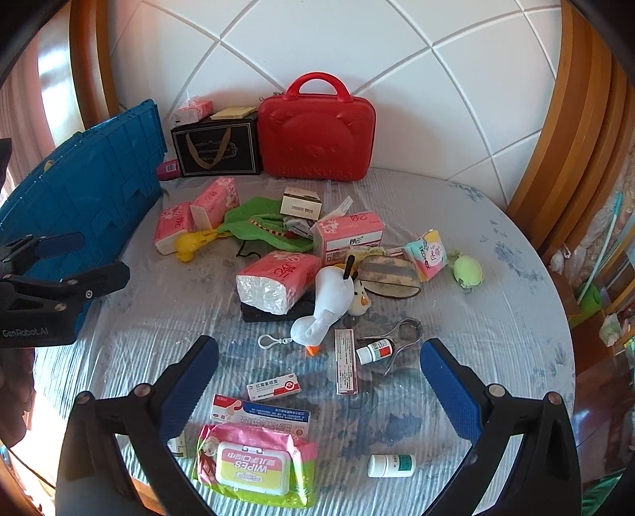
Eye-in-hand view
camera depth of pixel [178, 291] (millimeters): 413
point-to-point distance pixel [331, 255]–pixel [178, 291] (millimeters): 299
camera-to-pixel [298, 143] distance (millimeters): 545
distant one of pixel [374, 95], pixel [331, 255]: pixel [374, 95]
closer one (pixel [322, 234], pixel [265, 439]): pixel [265, 439]
